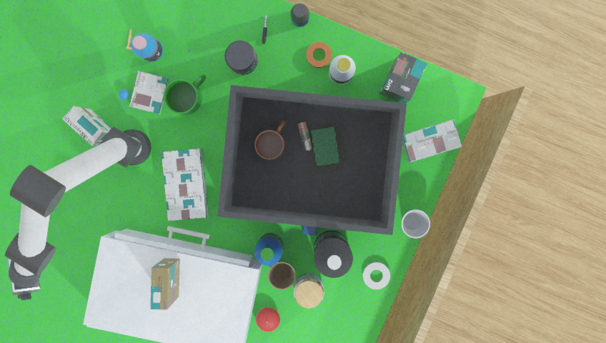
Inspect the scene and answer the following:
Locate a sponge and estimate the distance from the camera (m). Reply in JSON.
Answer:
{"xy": [325, 146], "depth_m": 2.310}

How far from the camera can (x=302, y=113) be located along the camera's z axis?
2341 millimetres

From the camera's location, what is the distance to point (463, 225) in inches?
85.09

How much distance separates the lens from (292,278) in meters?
2.291

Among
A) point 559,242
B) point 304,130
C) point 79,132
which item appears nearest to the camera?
point 79,132

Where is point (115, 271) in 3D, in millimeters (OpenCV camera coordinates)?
(-437, 234, 2187)

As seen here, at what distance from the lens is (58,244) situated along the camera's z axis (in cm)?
235.7

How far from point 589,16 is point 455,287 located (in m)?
0.990

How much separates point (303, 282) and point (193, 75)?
0.584 m

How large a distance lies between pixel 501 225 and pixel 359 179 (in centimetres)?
92.1

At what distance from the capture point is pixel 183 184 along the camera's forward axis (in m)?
2.285

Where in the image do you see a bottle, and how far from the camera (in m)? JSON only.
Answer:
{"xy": [146, 47], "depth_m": 2.196}

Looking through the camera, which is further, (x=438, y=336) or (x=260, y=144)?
(x=438, y=336)

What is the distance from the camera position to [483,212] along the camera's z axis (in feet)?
10.146

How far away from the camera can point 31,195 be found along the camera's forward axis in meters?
1.665

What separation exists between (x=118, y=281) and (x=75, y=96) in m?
0.492

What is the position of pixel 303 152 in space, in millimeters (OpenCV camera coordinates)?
(1, -47, 2343)

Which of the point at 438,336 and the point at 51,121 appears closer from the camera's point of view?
the point at 51,121

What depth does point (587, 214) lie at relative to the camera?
10.136 feet
